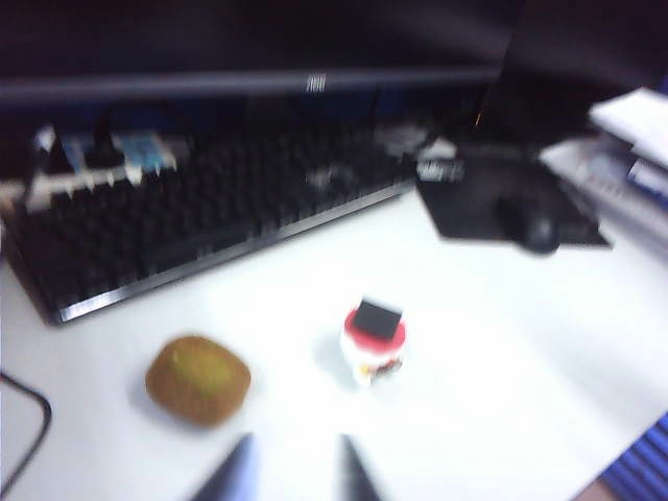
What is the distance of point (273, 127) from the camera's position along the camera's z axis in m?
0.615

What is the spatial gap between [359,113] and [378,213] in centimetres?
26.1

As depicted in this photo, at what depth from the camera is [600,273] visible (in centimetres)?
58.3

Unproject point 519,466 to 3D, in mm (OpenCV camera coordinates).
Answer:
(135, 164, 363)

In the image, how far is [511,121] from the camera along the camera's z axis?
74.2 cm

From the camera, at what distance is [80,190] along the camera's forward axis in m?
0.459

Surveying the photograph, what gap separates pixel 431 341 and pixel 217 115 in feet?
1.372

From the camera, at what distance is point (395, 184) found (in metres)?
0.600

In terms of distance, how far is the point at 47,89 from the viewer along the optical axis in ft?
1.296

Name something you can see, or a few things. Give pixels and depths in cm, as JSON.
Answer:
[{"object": "doll", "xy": [375, 338], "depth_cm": 36.8}, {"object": "kiwi", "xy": [196, 379], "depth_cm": 31.8}]

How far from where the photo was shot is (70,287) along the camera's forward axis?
38.2 cm

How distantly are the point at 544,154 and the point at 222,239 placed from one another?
0.621 metres

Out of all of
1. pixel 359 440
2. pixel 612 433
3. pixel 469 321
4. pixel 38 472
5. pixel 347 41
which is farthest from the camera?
pixel 347 41

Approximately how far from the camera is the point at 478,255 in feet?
1.872

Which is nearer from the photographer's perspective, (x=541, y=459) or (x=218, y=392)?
(x=218, y=392)

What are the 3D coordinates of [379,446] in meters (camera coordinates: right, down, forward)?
(0.027, 0.145, 0.355)

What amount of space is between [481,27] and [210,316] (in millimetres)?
493

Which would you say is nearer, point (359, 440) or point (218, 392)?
point (218, 392)
